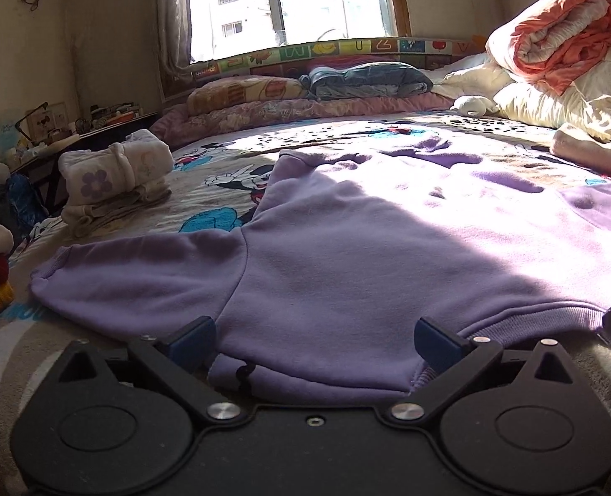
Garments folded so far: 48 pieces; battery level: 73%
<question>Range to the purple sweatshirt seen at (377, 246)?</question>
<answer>About 240mm</answer>
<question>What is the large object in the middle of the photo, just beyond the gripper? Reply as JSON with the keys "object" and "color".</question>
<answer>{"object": "sweatshirt", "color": "purple"}</answer>
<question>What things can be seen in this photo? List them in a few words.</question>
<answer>Purple sweatshirt, folded cloth bundle, quilts, patterned sheet, window, black gripper</answer>
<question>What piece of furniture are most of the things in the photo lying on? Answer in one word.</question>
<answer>Bed</answer>
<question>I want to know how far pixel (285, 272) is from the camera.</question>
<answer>About 224mm</answer>
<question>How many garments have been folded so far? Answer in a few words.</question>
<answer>48 pieces</answer>
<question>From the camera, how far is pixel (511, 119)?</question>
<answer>About 905mm</answer>
